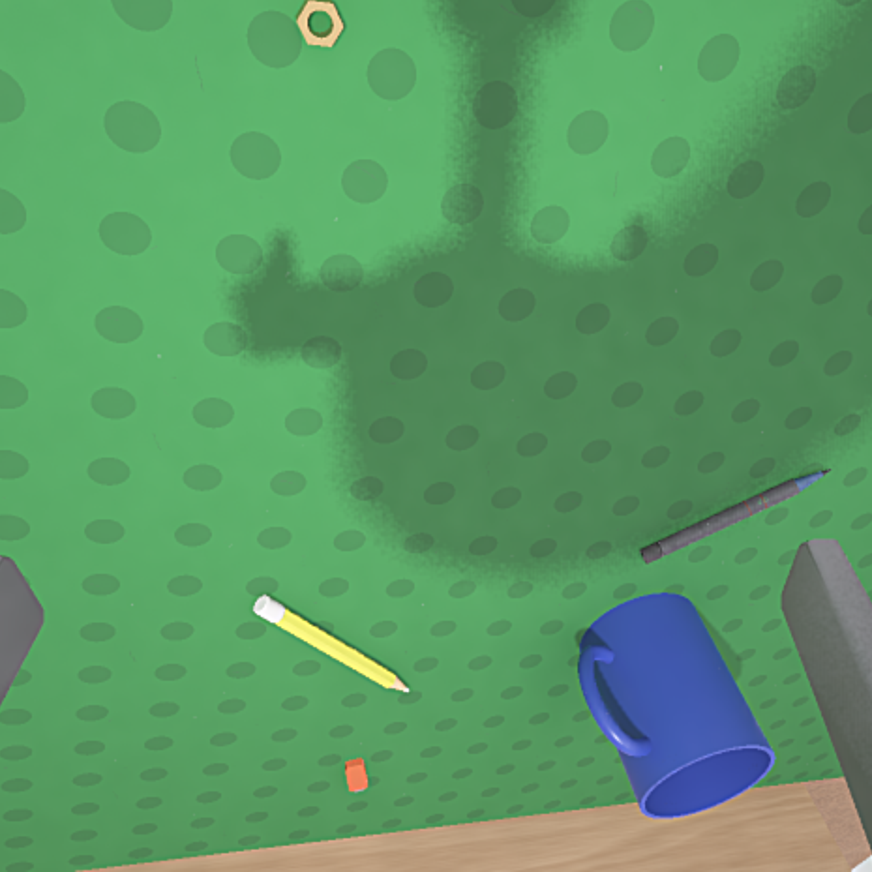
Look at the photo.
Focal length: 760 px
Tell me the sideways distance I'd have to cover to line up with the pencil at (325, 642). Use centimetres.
left: 8.7 cm
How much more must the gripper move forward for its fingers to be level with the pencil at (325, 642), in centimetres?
20.7 cm
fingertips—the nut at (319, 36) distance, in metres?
0.215 m
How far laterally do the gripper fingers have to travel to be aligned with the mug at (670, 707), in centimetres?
right: 12.3 cm
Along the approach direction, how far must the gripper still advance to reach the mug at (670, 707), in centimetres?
18.7 cm
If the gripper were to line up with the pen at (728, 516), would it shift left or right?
right
